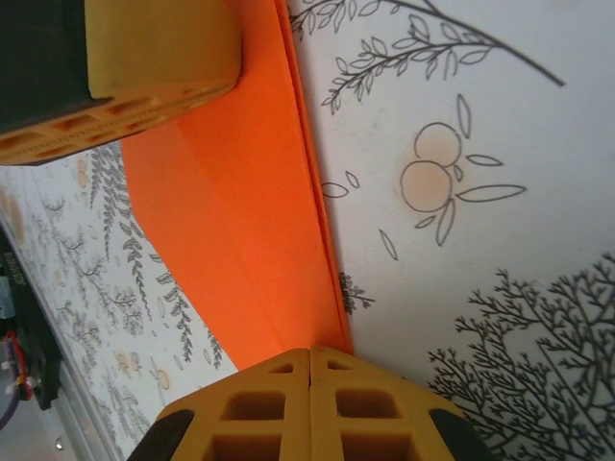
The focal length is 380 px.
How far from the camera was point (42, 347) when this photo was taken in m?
0.268

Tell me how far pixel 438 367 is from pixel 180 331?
0.333 feet

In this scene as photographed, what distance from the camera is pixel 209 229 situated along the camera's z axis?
0.116 m

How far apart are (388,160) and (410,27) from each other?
24mm

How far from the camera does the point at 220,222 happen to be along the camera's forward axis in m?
0.112

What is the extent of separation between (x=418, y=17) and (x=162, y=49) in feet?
0.160

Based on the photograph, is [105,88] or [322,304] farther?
[322,304]

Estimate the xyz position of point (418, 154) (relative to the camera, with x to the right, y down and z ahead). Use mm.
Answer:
(20, -14, 70)

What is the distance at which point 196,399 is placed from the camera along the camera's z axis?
0.068 meters

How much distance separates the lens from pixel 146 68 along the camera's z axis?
2.81 inches

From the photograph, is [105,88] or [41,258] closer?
[105,88]

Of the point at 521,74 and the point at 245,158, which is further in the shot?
the point at 245,158

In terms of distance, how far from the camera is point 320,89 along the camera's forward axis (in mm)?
83

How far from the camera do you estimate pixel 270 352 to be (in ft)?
0.350

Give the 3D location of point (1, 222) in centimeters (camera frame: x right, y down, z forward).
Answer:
(-28.0, -0.7, 34.2)

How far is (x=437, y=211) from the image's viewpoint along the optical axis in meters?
0.069

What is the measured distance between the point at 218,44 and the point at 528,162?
0.069 m

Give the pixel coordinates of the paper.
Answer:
[240,222]
